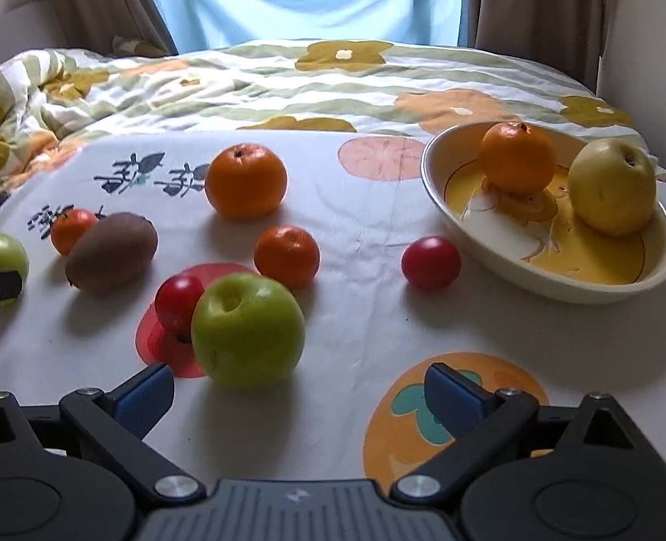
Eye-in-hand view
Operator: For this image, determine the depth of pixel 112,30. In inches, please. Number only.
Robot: 55.2
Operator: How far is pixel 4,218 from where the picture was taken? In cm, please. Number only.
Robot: 30.0
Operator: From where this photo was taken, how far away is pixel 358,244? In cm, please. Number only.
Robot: 26.6
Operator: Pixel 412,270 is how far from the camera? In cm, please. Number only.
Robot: 23.0
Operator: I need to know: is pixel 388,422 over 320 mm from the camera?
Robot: no
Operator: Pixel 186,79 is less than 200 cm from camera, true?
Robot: yes
